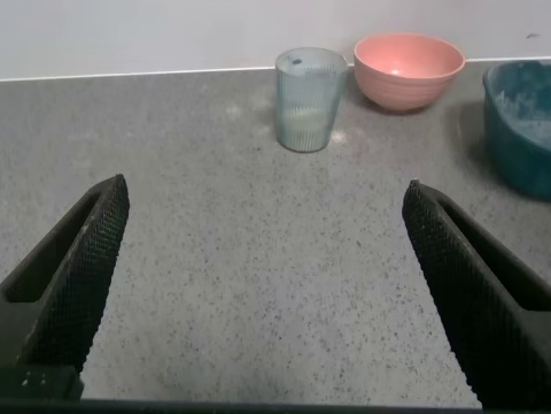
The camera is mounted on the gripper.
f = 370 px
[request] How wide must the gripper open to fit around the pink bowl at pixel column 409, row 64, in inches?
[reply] 5.3 in.
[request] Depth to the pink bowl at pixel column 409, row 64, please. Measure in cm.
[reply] 56.6 cm.
